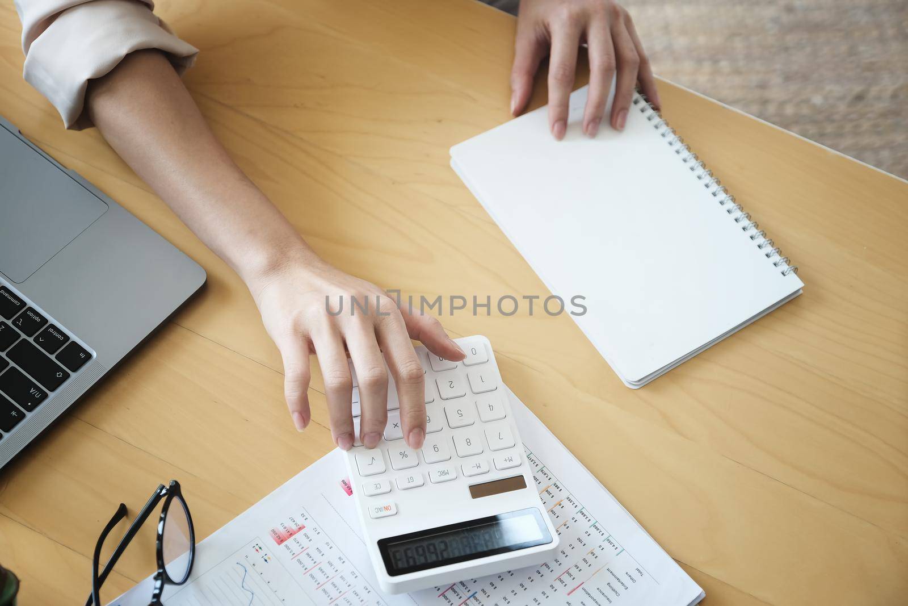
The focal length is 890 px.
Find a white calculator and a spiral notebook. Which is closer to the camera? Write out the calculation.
White calculator: at (450, 483), depth ≈ 54.7 cm
Spiral notebook: at (627, 233), depth ≈ 62.5 cm
Compare the depths: 54.7 < 62.5
Closer: white calculator
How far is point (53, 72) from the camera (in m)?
0.616
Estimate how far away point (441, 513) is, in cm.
53.7
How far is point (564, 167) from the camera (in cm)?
65.1
